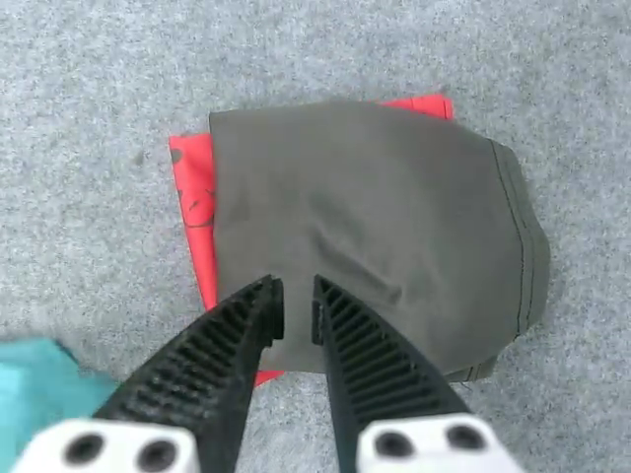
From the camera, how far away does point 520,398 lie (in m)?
0.285

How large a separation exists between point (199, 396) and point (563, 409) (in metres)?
0.279

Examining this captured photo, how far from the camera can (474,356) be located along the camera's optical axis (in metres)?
0.248

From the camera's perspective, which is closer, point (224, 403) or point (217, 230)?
point (224, 403)

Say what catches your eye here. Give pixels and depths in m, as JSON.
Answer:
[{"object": "folded red shirt", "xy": [192, 207], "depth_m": 0.262}, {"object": "folded dark olive shirt", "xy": [375, 218], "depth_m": 0.245}]

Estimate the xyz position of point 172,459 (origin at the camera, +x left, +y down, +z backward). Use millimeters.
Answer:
(22, 37, -73)

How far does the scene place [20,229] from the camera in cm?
28.0

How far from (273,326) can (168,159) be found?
0.604 feet

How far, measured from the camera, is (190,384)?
3.55 inches

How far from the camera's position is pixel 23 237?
0.917ft

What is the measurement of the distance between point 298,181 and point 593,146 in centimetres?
18.7

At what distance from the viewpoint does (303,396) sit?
277mm

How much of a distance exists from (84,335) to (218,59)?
191 mm

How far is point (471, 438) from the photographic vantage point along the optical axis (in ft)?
0.255

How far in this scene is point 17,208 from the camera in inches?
11.02

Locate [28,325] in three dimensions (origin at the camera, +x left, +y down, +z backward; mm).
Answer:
(175, 58, -279)

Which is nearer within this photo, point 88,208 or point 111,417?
point 111,417
